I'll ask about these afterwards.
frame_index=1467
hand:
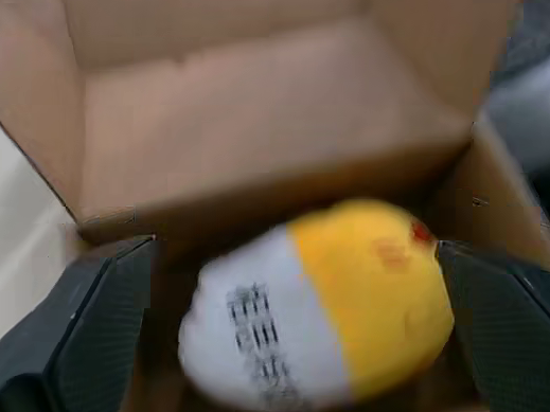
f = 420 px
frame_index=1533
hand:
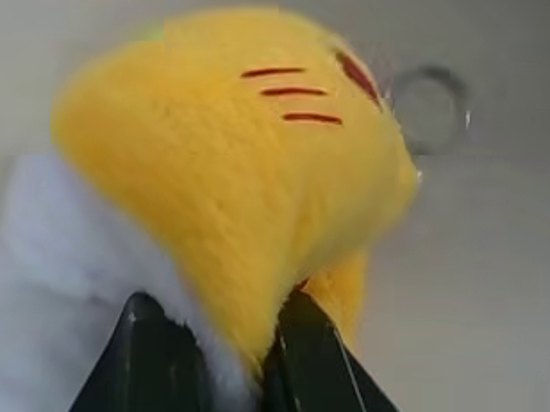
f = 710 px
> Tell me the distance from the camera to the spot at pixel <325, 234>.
approximately 8.7 centimeters
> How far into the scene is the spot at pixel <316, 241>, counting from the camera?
approximately 8.6 centimeters
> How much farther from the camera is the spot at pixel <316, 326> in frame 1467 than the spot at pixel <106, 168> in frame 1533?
5.0 centimeters
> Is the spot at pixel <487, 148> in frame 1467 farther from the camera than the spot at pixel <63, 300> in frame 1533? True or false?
true
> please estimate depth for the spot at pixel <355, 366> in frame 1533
approximately 7.2 centimeters
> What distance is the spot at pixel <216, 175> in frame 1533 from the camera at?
approximately 7.7 centimeters
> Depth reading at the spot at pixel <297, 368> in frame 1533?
approximately 7.0 centimeters
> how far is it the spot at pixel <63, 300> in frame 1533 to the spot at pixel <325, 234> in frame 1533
approximately 3.6 centimeters
